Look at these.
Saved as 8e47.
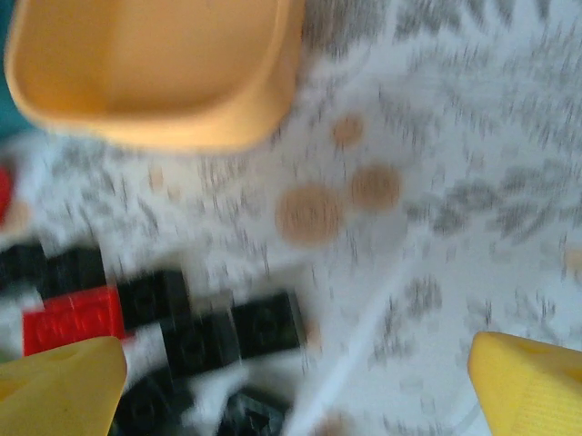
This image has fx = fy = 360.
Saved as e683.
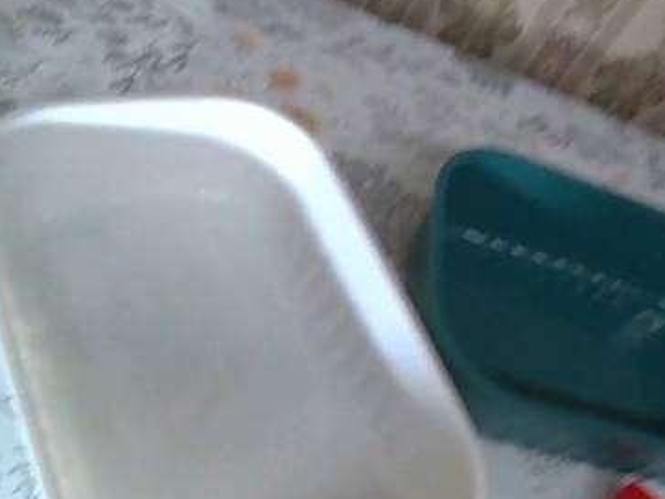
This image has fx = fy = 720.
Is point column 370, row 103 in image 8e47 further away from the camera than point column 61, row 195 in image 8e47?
no
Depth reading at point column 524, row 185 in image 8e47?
7.2in
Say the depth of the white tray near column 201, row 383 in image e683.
13.2in
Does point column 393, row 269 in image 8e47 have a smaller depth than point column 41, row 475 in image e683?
yes
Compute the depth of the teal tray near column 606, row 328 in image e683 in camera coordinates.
17.7in
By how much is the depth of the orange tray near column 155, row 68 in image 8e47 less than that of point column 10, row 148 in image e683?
2.4in
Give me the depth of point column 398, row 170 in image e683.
18.6in
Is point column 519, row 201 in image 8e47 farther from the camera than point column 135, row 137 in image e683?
no
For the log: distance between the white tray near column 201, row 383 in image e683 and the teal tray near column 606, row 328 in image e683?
10.4in
